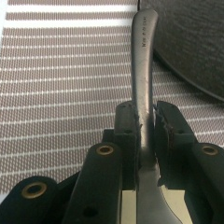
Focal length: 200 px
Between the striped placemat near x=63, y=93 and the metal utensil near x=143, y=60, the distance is 9 centimeters.
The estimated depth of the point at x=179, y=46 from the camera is 19 centimeters.
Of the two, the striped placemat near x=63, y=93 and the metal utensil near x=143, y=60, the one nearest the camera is the metal utensil.
